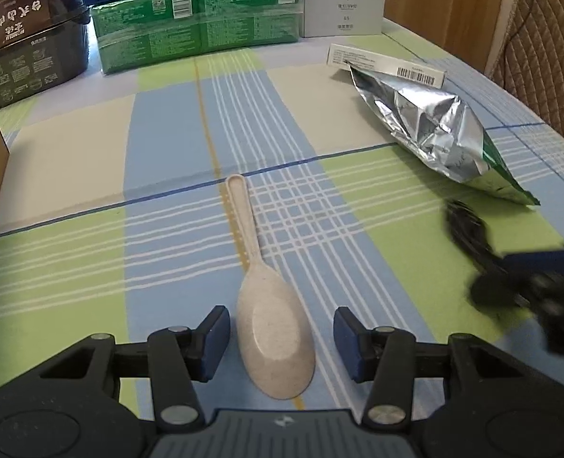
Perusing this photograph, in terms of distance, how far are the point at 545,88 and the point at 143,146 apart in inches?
32.84

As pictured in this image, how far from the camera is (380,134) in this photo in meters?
0.279

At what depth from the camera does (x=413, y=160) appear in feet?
0.840

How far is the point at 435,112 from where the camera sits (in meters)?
0.236

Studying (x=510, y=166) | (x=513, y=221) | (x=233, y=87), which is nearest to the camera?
(x=513, y=221)

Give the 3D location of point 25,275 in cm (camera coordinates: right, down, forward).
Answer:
(-16.1, 2.9, 17.9)

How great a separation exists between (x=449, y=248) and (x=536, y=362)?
0.087m

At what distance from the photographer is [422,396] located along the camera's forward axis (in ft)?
0.443

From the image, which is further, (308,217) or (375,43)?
(375,43)

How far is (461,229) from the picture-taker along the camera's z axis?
19.7 centimetres

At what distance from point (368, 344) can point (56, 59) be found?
457 mm

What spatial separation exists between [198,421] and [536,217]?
263mm

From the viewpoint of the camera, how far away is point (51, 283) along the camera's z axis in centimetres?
17.6

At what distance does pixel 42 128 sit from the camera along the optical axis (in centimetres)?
29.6

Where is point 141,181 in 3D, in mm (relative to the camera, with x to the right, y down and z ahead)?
(-100, -34, 237)

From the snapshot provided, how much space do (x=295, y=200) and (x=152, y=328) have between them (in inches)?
4.62

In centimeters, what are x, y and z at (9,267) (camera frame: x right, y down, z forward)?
(-18.0, 2.6, 18.2)

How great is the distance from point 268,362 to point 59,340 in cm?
11.3

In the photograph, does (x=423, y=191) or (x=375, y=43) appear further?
(x=375, y=43)

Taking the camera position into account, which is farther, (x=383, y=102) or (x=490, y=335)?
(x=383, y=102)

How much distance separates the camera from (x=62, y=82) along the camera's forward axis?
0.368 meters

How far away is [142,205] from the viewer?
22.1cm

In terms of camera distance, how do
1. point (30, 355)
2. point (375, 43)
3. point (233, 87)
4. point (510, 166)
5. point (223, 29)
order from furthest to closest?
1. point (375, 43)
2. point (223, 29)
3. point (233, 87)
4. point (510, 166)
5. point (30, 355)
